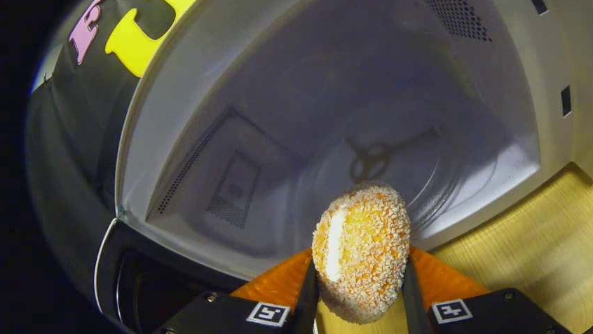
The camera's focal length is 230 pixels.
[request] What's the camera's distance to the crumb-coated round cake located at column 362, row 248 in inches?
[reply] about 4.2 inches
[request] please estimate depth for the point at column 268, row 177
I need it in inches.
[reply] about 14.1 inches
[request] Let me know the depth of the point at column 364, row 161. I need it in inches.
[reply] about 10.6 inches
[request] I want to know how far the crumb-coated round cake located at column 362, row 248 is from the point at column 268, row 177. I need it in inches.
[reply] about 10.5 inches
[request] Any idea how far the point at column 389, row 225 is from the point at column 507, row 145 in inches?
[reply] about 5.2 inches
